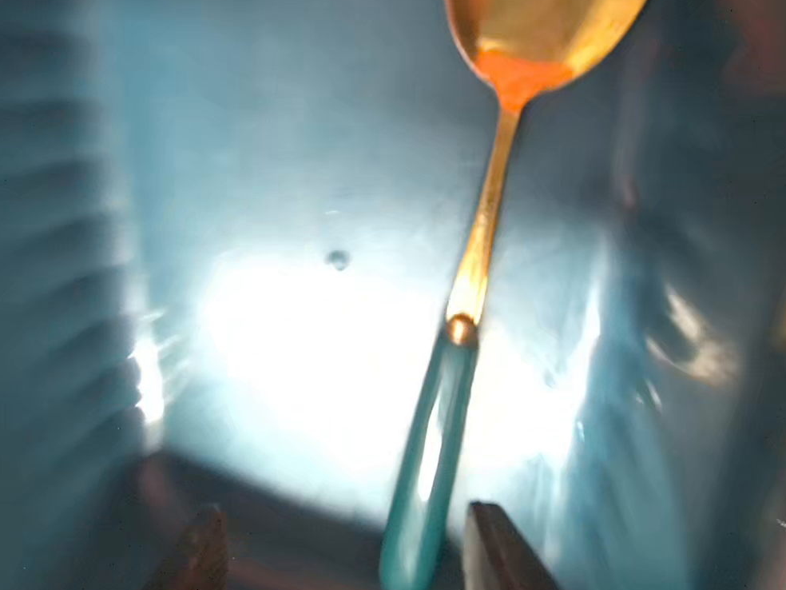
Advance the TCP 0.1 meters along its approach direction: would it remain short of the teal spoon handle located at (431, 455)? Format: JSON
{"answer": false}

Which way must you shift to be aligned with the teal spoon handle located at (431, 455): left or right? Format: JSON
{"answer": "right"}

